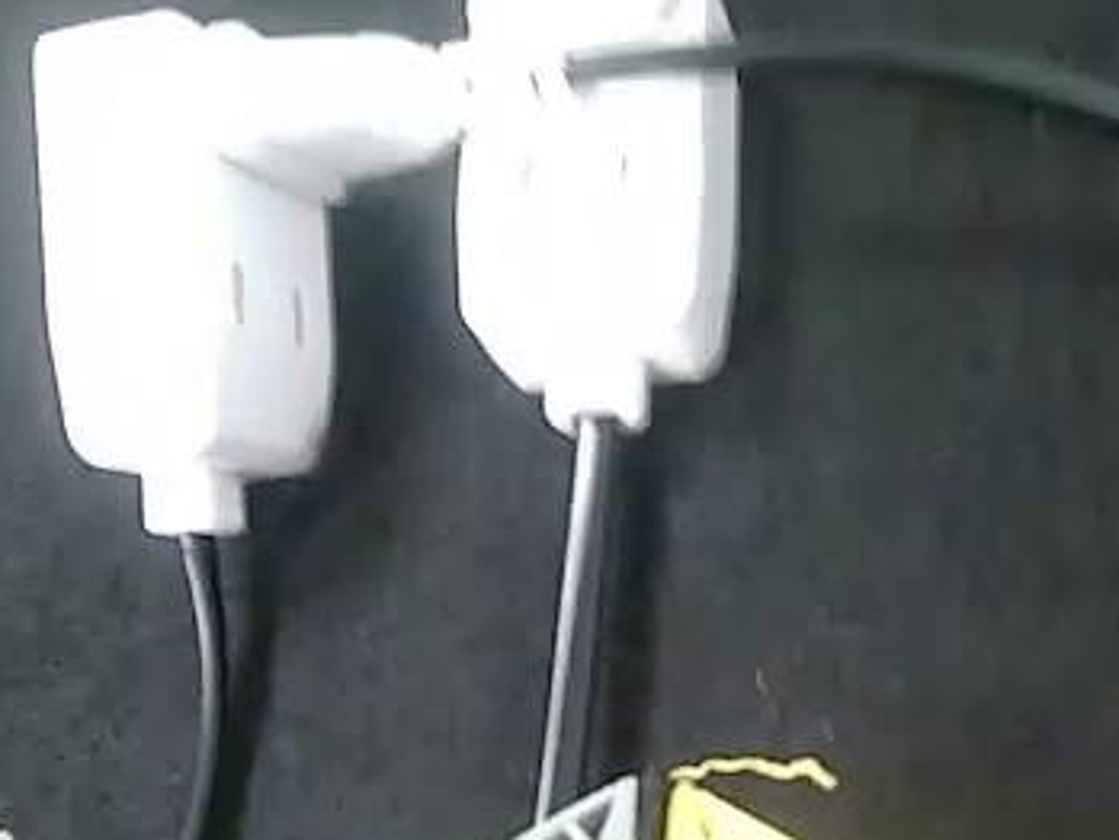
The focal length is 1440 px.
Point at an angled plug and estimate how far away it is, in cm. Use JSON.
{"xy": [184, 270], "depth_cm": 16.6}
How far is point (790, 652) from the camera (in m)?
0.167
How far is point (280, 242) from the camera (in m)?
0.174
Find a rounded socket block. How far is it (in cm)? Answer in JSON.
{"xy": [594, 161], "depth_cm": 16.7}
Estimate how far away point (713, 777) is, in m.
0.165
